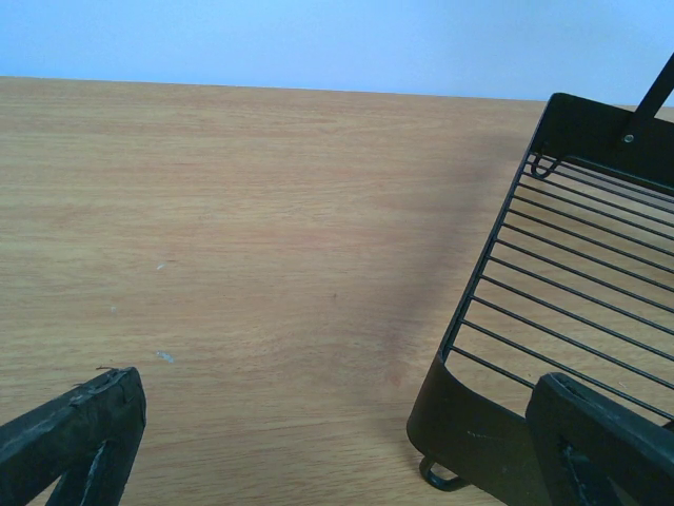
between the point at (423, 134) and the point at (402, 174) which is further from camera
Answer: point at (423, 134)
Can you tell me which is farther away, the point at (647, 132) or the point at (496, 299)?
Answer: point at (647, 132)
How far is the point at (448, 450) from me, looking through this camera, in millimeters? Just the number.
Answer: 144
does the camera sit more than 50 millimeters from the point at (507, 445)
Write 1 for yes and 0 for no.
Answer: 1
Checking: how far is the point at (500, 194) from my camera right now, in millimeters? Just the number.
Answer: 324
